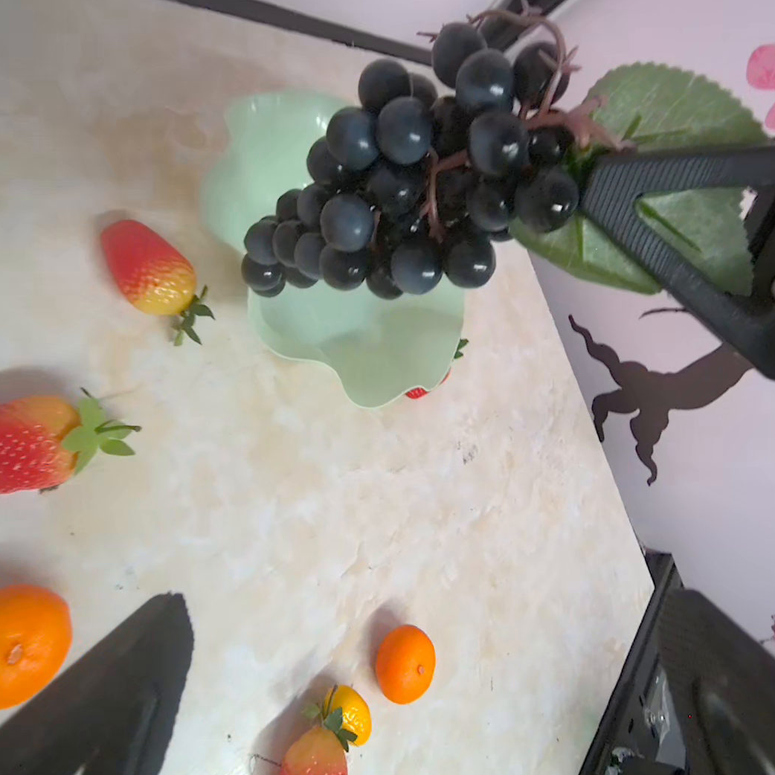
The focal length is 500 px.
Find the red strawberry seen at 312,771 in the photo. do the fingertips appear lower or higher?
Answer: The fingertips are higher in the photo.
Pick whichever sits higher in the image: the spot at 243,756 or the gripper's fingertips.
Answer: In the image, the gripper's fingertips appear higher than the spot at 243,756.
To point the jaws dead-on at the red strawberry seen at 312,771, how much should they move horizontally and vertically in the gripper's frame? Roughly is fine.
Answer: Shift 58 mm left and 234 mm down.
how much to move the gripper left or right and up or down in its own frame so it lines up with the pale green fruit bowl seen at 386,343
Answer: You'd move 24 mm left and 102 mm down.
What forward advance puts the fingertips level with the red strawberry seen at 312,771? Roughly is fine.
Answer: Around 84 mm to go.
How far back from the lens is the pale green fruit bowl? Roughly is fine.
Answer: 414 mm or so.
